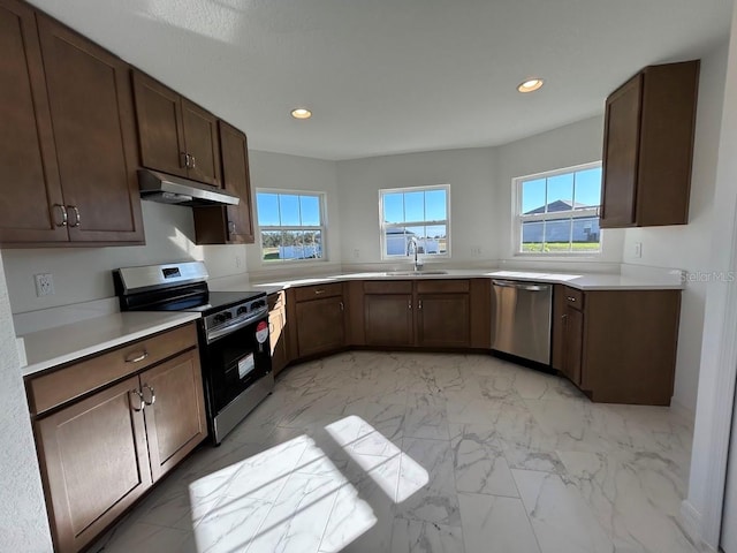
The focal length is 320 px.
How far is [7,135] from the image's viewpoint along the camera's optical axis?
1282 mm

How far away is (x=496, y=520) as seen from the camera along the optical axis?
1.41m

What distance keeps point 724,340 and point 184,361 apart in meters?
2.42

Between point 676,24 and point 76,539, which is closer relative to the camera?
point 76,539

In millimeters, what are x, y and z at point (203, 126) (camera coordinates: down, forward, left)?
(-1131, 2400, 1243)

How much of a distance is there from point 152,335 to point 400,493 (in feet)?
4.76

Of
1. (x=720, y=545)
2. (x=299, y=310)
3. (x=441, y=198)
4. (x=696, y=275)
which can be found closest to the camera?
(x=720, y=545)

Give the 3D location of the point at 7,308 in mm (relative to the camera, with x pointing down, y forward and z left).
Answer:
(83, 833, 942)

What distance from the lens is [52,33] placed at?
144 cm

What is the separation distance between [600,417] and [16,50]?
3674mm

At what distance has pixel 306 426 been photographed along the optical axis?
86.0 inches

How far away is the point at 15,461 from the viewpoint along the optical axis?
874 millimetres

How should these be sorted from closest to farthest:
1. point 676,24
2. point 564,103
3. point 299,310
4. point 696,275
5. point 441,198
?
point 676,24 < point 696,275 < point 564,103 < point 299,310 < point 441,198

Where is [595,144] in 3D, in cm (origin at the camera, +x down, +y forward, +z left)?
(-117, 283, -202)

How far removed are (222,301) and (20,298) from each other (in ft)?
3.09

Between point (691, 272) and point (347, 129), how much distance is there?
2.78 metres

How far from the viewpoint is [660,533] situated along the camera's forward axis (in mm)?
1318

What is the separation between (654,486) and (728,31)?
2.40m

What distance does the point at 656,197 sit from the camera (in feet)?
6.97

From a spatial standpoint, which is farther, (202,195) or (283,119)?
(283,119)

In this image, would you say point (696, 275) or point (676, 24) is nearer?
point (676, 24)

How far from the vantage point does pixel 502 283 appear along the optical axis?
3.08 metres

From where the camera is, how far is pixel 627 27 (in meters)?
1.62
